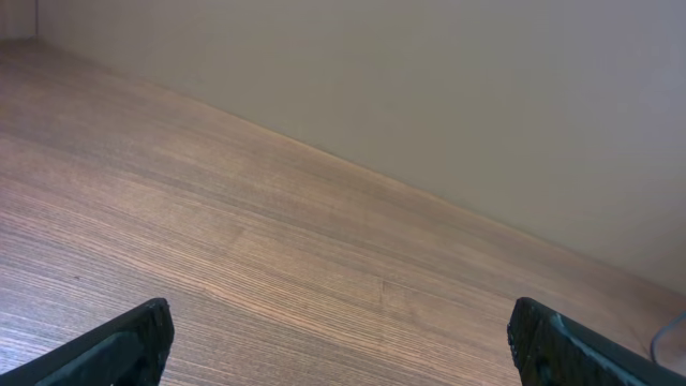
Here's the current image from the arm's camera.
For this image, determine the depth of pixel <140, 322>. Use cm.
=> 7.9
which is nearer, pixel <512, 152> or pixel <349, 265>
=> pixel <349, 265>
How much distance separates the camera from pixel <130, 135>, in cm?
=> 44.2
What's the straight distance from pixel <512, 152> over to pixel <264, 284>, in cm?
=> 48.6
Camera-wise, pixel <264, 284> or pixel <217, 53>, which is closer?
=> pixel <264, 284>
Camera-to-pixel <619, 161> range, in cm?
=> 58.9
